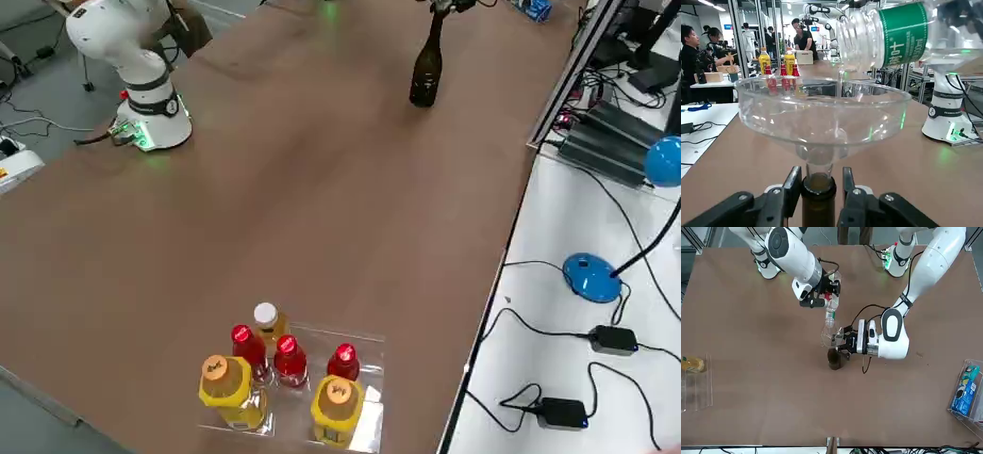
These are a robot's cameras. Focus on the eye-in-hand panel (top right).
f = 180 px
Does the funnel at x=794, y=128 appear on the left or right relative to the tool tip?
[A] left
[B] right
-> [A] left
